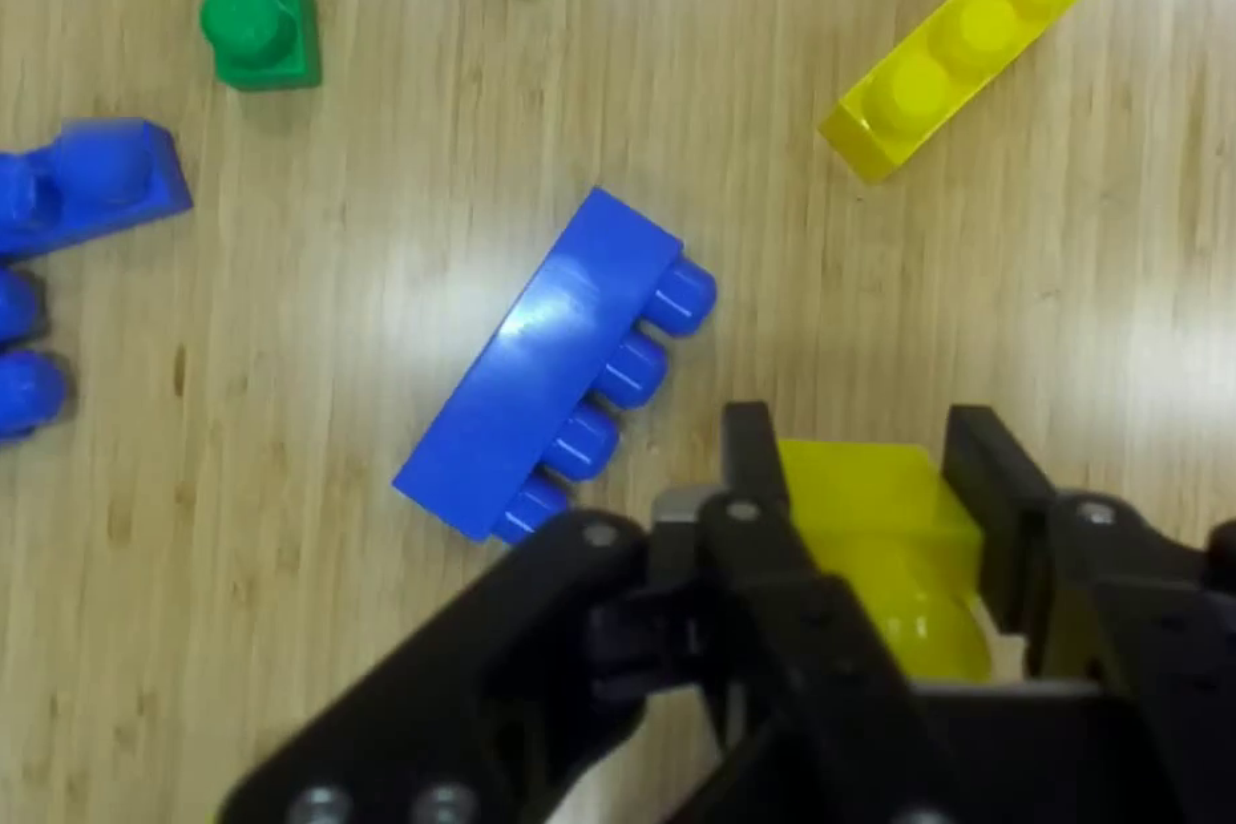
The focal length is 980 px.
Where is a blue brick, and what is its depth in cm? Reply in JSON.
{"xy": [542, 367], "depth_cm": 33.6}
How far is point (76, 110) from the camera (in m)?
0.36
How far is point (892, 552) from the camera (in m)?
0.14
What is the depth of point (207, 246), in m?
0.36
